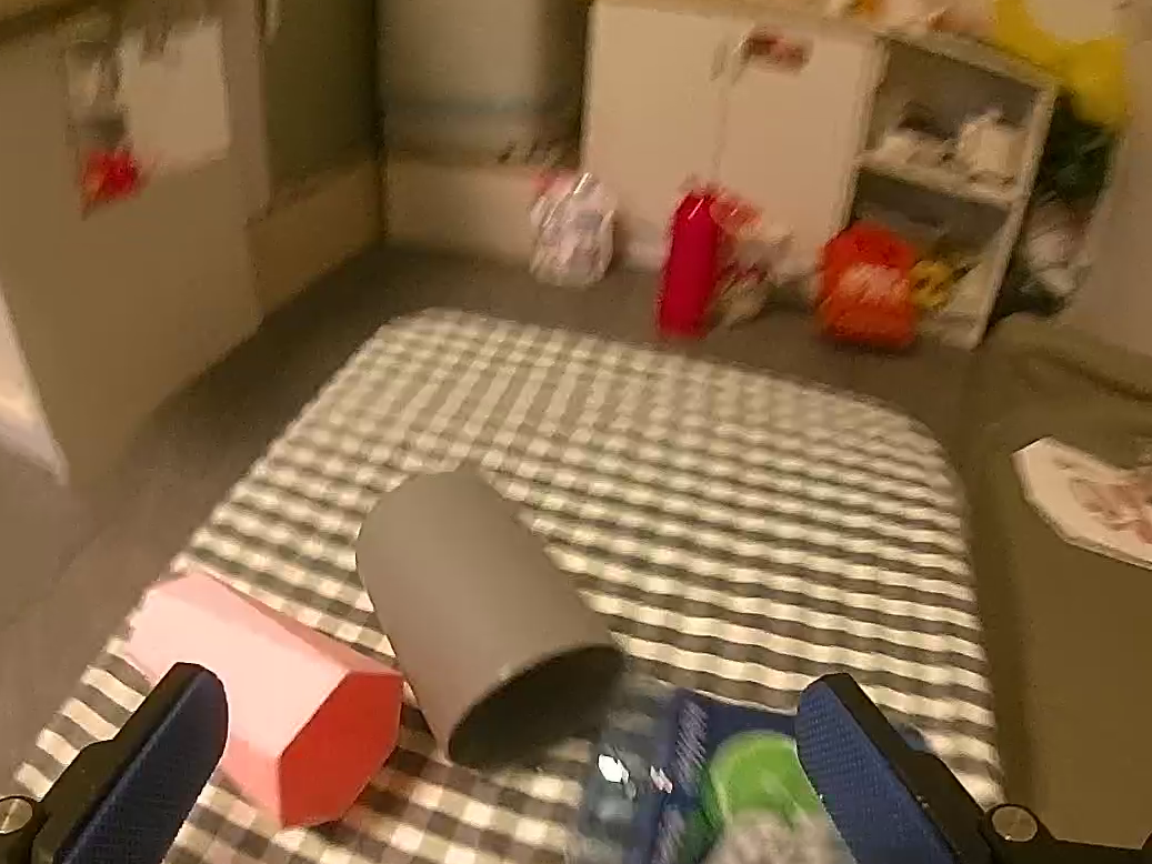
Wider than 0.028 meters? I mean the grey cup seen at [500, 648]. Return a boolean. true
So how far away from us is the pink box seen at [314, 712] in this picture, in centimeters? 19.0 centimeters
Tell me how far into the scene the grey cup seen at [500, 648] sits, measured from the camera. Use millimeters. 205 millimeters
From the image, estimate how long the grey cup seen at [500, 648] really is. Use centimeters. 11.7 centimeters
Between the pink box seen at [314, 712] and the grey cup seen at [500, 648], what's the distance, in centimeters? 6.0 centimeters
